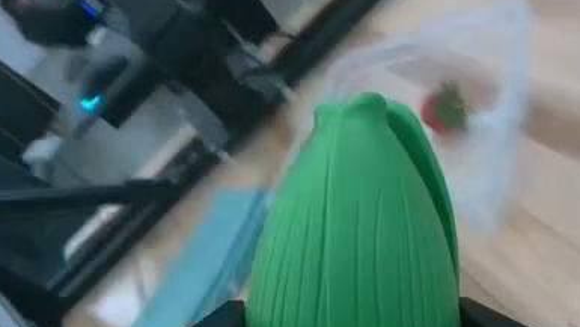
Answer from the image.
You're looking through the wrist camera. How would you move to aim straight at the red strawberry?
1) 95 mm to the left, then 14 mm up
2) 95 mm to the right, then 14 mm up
2
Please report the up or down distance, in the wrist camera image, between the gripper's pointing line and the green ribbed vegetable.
15 mm up
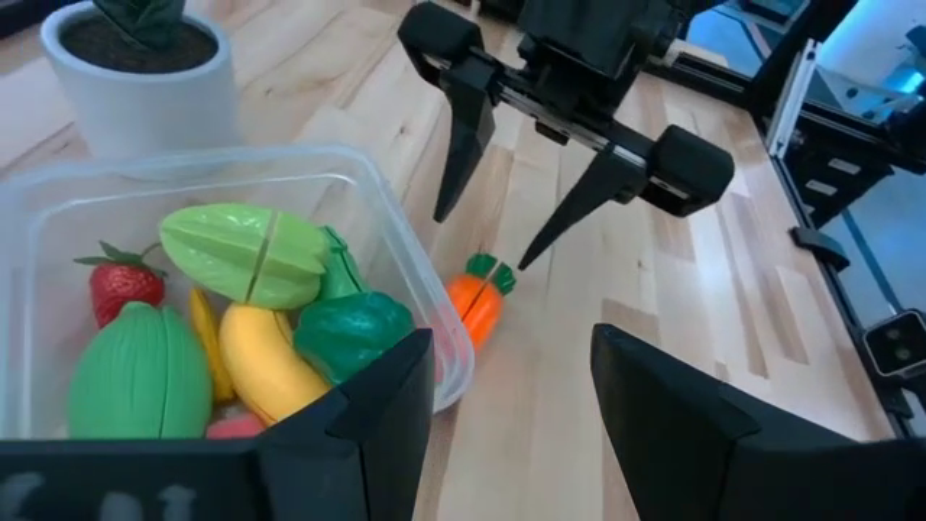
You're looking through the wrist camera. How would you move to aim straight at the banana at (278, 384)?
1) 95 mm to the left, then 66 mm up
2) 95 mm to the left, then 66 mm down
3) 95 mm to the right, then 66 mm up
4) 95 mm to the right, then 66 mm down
2
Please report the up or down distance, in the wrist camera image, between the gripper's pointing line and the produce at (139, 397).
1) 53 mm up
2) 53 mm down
2
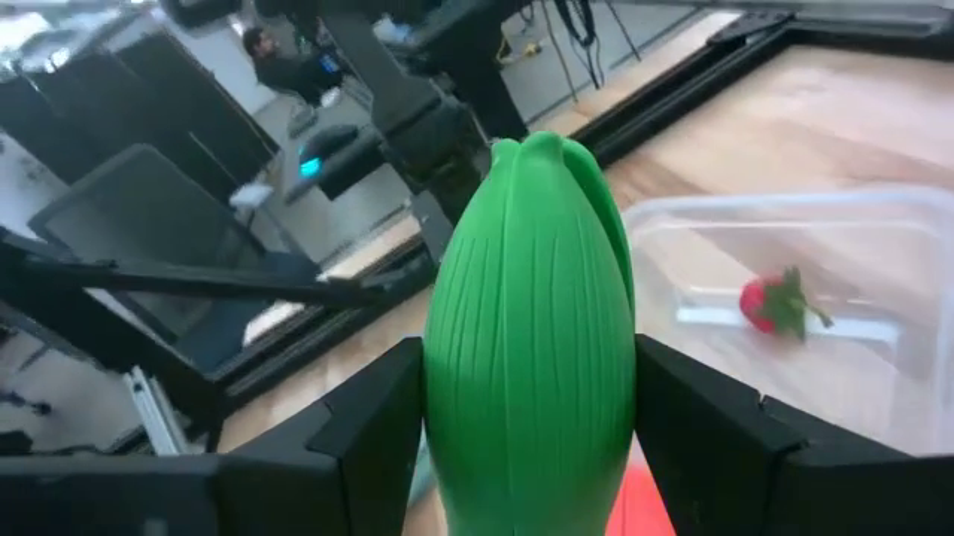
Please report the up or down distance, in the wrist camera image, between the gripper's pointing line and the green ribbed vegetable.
16 mm up
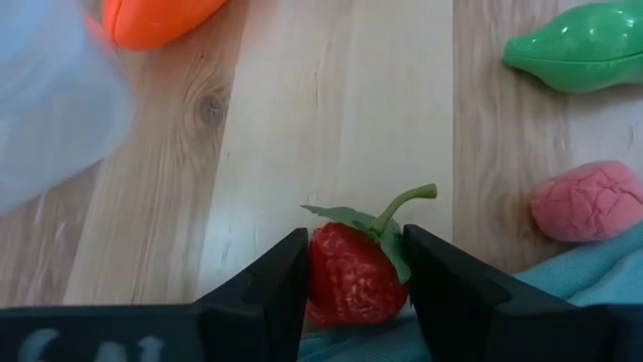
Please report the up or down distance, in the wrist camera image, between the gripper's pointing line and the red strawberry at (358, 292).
2 mm down
